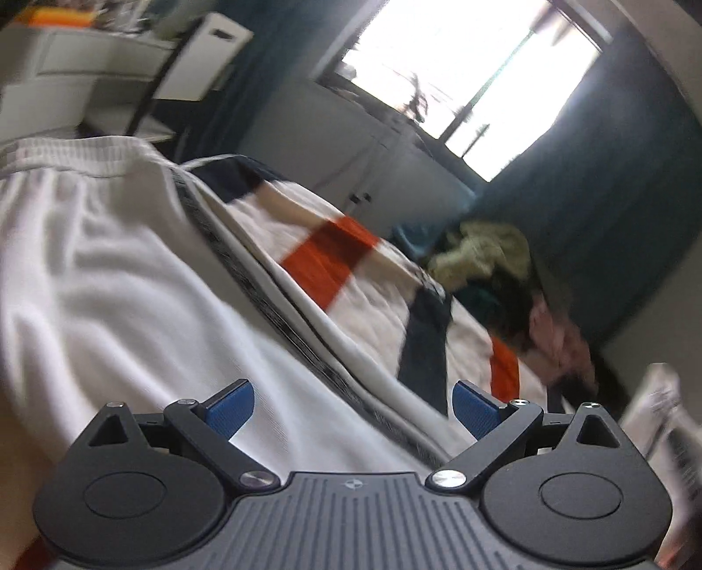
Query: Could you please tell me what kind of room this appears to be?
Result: It looks like a bedroom.
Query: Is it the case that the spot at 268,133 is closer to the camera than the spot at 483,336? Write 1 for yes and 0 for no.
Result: 0
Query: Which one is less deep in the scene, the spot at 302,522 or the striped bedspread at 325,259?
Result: It's the spot at 302,522.
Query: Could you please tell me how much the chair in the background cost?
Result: Sorry, the photo can't show its price.
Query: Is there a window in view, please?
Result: Yes, there is a bright window in the upper part of the photo.
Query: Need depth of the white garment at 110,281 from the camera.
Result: 0.18 m or so.
